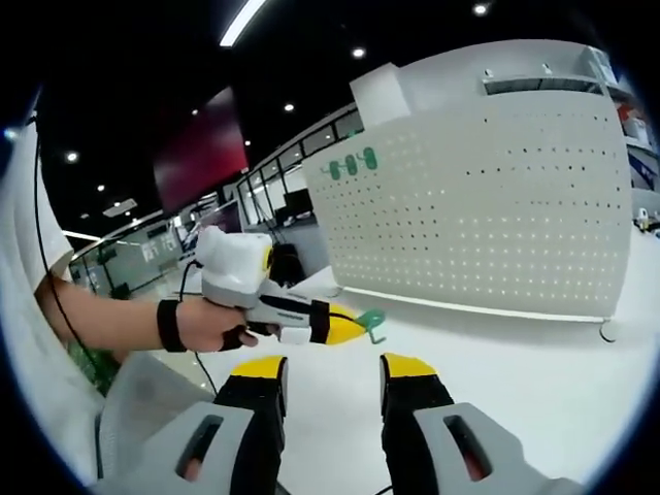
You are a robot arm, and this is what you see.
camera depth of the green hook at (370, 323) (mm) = 240
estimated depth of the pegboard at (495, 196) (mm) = 258
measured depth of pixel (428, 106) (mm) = 2074
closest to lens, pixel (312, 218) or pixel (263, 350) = pixel (263, 350)
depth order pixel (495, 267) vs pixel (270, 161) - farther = pixel (270, 161)
